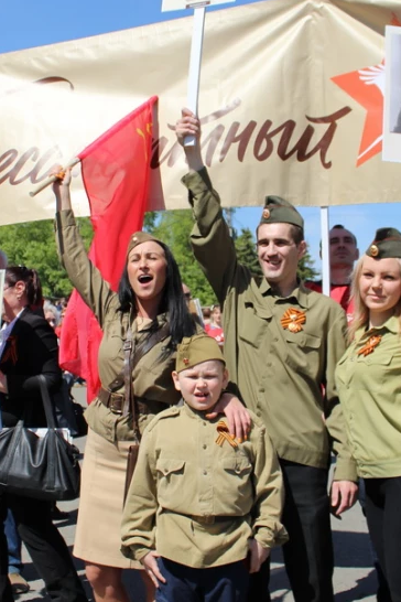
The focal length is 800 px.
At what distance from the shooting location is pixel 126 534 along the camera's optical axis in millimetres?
3124

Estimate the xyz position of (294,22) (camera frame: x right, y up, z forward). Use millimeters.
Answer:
(528, 1560, 4463)

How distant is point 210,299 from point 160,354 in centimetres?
3674

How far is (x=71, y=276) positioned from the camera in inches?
148

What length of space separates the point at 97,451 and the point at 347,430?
1109mm

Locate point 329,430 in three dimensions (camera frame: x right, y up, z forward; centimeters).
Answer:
(53, -53, 330)

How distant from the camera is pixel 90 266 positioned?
3.77 metres

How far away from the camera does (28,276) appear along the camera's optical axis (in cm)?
474

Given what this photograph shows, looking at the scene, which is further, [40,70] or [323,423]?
[40,70]

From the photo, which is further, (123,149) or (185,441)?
(123,149)

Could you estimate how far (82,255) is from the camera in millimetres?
3743

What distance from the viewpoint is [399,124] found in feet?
9.73

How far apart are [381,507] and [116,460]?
1144mm

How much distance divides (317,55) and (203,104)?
0.70 meters

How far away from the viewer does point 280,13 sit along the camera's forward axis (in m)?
4.48

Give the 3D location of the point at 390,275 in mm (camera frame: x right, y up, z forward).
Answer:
(720, 99, 3053)

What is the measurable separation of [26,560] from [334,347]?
324 centimetres

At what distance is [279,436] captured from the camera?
324 cm

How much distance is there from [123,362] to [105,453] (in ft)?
1.41

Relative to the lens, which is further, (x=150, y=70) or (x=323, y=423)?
(x=150, y=70)

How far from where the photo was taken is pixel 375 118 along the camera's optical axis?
4334 millimetres
